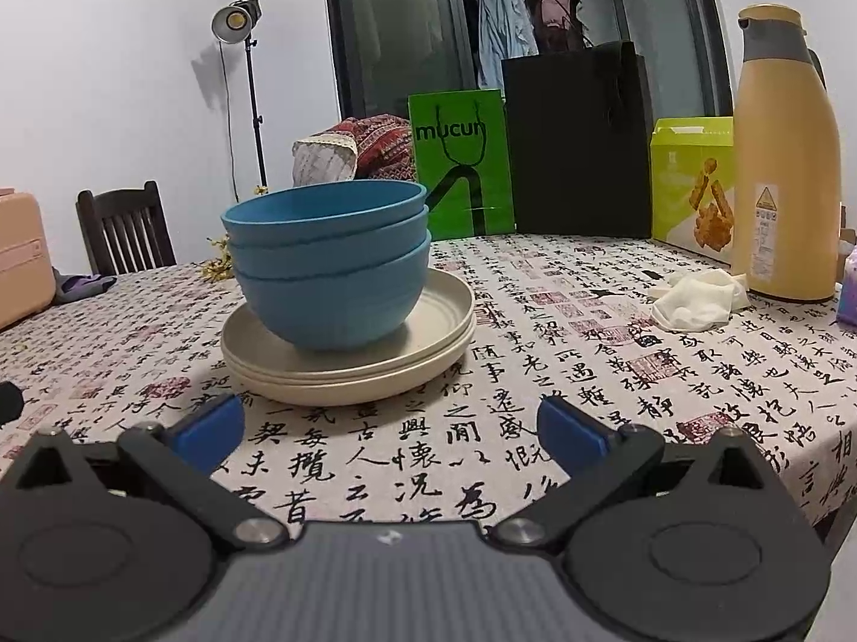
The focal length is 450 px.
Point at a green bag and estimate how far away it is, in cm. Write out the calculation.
Pixel: (456, 128)
Opposite edges: (416, 168), (508, 159)
Span in pixels = √((508 - 416)² + (168 - 159)²) = 92 px
Real span ≈ 17.3 cm
Depth = focal length · real span / span in pixels = 450 · 17.3 / 92 = 84.6 cm
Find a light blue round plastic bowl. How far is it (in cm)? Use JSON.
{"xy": [331, 311], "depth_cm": 29.4}
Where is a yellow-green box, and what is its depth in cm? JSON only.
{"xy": [694, 177], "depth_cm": 51.5}
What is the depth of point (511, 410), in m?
0.275
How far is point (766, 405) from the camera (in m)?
0.213
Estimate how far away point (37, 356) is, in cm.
45.0
